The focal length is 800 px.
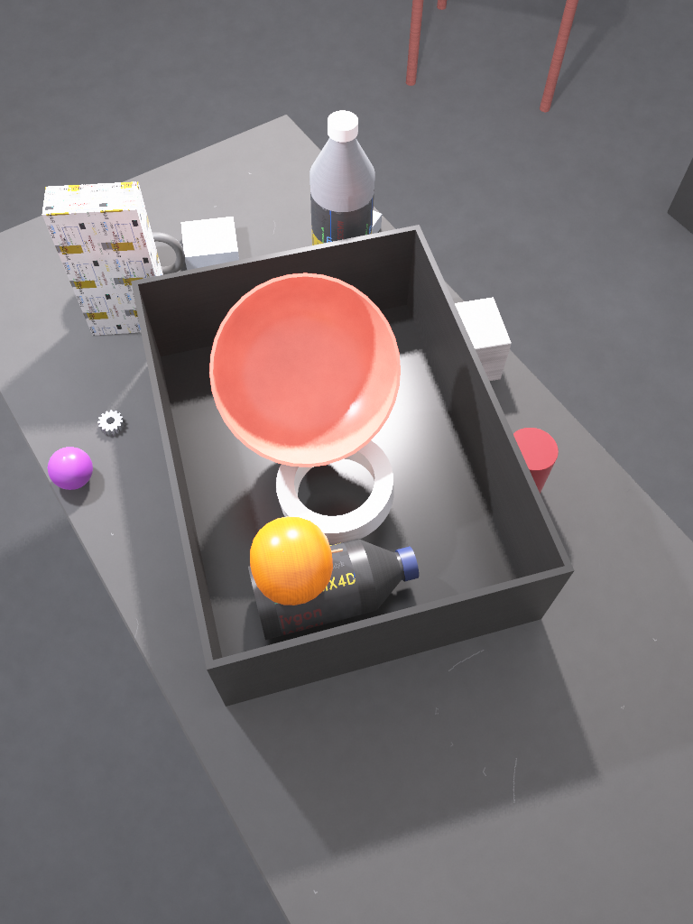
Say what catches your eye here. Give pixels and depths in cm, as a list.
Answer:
- box (103,249): 79.8 cm

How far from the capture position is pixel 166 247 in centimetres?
97.8

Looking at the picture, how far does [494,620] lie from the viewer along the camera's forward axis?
2.321 ft

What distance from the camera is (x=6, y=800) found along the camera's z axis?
1.32 metres

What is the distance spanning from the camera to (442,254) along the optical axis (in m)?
1.93

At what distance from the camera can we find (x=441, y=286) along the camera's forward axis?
2.605 ft

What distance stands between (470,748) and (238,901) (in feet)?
2.49

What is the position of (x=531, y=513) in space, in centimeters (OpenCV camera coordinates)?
(16.0, 4.5, 69.3)

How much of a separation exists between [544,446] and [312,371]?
0.23m

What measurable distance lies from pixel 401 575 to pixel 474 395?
0.615 ft

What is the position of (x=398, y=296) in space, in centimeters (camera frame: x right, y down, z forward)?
(5.9, -18.9, 91.7)

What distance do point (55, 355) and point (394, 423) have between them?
1.268 ft

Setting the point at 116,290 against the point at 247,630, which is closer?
the point at 247,630

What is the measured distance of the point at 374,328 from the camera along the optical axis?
742 mm

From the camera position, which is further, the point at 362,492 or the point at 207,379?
the point at 207,379

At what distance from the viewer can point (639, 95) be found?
2238 mm

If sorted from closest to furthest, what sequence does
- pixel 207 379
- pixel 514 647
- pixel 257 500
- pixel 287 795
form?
pixel 287 795 < pixel 514 647 < pixel 257 500 < pixel 207 379

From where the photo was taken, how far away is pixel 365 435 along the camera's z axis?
740 millimetres
